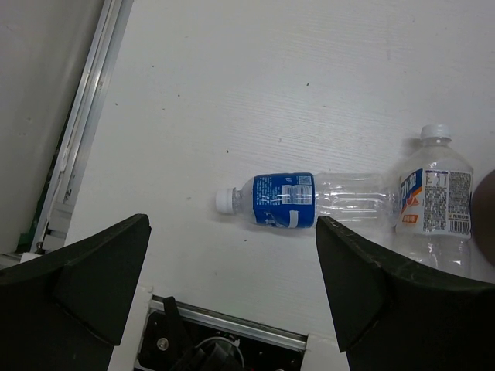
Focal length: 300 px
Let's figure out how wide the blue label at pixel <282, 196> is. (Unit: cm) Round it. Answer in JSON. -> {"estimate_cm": 7}
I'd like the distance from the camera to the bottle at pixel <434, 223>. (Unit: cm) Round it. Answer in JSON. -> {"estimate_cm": 32}
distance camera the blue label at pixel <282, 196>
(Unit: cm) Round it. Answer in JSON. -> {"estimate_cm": 34}
